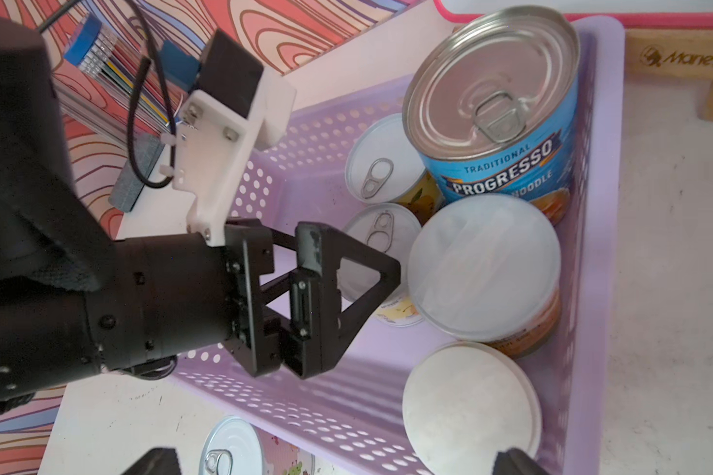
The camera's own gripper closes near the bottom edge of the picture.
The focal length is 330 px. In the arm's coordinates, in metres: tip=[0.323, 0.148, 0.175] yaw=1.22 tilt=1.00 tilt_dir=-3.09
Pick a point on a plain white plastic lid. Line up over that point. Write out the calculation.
Plain white plastic lid: pixel (464, 410)
Going straight down, the gripper lands at: (436, 456)
Gap right in the image ~ 0.017 m
Gap up in the image ~ 0.020 m
Image right, in the arm's axes = (cos(yaw), sin(yaw)) = (cos(1.22), sin(1.22)) = (0.344, 0.939)
Image up, in the arm's axes = (-sin(yaw), cos(yaw)) = (-0.939, 0.344)
Move = gap right * image right + gap up * image up = 0.017 * (0.344, 0.939) + 0.020 * (-0.939, 0.344) = (-0.013, 0.023) m
Goal = tip + move = (0.323, 0.148) + (-0.013, 0.023) = (0.310, 0.171) m
Length of the move = sqrt((-0.013)**2 + 0.023**2) = 0.026 m
Lined up to begin with (within 0.02 m)? 0.026 >= 0.02, so no
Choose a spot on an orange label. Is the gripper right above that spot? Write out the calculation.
Orange label: pixel (532, 331)
Going straight down, the gripper lands at: (436, 456)
Gap right in the image ~ 0.054 m
Gap up in the image ~ 0.057 m
Image right, in the arm's axes = (cos(yaw), sin(yaw)) = (cos(1.22), sin(1.22)) = (0.344, 0.939)
Image up, in the arm's axes = (-sin(yaw), cos(yaw)) = (-0.939, 0.344)
Move = gap right * image right + gap up * image up = 0.054 * (0.344, 0.939) + 0.057 * (-0.939, 0.344) = (-0.035, 0.070) m
Goal = tip + move = (0.323, 0.148) + (-0.035, 0.070) = (0.288, 0.218) m
Length of the move = sqrt((-0.035)**2 + 0.070**2) = 0.078 m
Lined up (within 0.02 m)? 0.078 >= 0.02, so no
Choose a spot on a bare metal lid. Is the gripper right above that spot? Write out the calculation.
Bare metal lid: pixel (462, 88)
Going straight down, the gripper lands at: (436, 456)
Gap right in the image ~ 0.047 m
Gap up in the image ~ 0.176 m
Image right, in the arm's axes = (cos(yaw), sin(yaw)) = (cos(1.22), sin(1.22)) = (0.344, 0.939)
Image up, in the arm's axes = (-sin(yaw), cos(yaw)) = (-0.939, 0.344)
Move = gap right * image right + gap up * image up = 0.047 * (0.344, 0.939) + 0.176 * (-0.939, 0.344) = (-0.149, 0.105) m
Goal = tip + move = (0.323, 0.148) + (-0.149, 0.105) = (0.174, 0.253) m
Length of the move = sqrt((-0.149)**2 + 0.105**2) = 0.182 m
Lined up (within 0.02 m)? 0.182 >= 0.02, so no
